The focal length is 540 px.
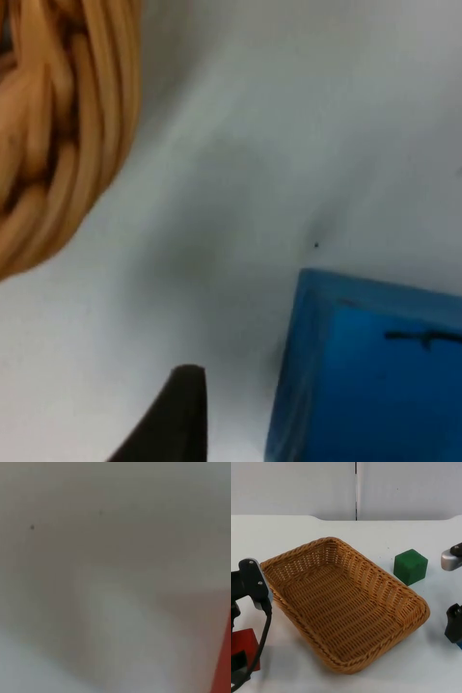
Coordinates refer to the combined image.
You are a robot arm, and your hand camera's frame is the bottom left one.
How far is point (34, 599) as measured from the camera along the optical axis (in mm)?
150

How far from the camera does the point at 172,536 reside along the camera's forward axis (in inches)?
5.67

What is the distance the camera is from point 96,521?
146 mm

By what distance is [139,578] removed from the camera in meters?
0.15

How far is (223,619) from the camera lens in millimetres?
145

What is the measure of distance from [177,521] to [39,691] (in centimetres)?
6.2

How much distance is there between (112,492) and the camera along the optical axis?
0.14 m

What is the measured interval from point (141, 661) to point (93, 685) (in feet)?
0.05

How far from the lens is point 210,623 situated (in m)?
0.15

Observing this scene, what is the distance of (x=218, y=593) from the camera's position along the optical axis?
0.474 feet

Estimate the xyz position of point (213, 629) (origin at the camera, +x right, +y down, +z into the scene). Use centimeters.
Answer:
(2.7, 1.4, 14.6)

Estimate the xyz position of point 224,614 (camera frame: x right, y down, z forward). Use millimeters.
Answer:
(29, 10, 145)

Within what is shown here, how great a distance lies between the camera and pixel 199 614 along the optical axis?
146 millimetres

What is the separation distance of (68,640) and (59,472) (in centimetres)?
4.6

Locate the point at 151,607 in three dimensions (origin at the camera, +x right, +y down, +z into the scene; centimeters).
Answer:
(1.0, 0.8, 14.7)

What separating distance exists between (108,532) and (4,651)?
0.149ft
